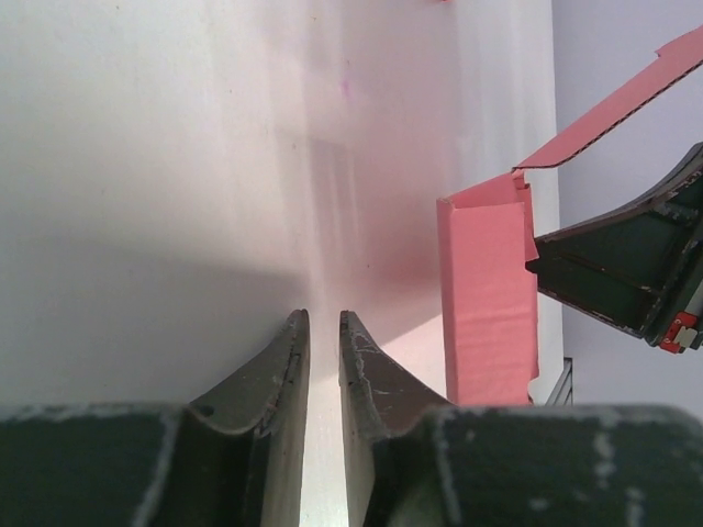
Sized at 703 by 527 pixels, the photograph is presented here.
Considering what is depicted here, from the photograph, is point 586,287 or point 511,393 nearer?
point 511,393

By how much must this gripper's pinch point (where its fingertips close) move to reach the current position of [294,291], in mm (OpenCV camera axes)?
(-9, -9, 4)

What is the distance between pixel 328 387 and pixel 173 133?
0.10 metres

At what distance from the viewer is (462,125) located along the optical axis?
31.2cm

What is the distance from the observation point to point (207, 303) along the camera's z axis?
120 mm

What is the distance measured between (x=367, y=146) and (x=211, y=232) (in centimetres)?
9.6

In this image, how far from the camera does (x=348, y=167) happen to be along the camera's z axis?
0.604 ft

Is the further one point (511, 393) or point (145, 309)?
point (511, 393)

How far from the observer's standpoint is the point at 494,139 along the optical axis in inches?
15.05

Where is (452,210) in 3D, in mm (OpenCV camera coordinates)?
(31, -17, 148)

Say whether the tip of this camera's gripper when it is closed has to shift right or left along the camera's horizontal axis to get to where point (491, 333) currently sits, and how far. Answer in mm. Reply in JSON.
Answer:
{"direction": "right", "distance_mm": 55}

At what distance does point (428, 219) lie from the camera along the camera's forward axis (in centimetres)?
25.7

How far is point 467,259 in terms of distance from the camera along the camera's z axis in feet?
0.50

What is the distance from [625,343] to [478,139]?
1.717ft

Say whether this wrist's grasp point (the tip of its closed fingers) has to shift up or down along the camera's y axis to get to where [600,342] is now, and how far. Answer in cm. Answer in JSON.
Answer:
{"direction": "down", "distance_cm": 10.0}

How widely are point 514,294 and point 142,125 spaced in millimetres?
121

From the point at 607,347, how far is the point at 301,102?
0.71 meters

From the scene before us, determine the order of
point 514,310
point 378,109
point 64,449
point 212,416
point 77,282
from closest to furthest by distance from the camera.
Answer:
point 64,449
point 212,416
point 77,282
point 514,310
point 378,109

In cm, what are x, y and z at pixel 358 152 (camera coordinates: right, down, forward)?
(0.3, -4.5, 19.1)

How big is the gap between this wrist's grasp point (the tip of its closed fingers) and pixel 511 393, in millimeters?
70

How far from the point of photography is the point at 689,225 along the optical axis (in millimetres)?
228

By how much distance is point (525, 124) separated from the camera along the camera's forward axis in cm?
49.7

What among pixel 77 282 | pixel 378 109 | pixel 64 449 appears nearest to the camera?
pixel 64 449

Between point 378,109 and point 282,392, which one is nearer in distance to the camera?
point 282,392

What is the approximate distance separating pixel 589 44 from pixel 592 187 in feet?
0.66

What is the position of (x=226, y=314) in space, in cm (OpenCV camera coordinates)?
(-3.4, 1.4, 12.6)

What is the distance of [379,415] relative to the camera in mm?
71
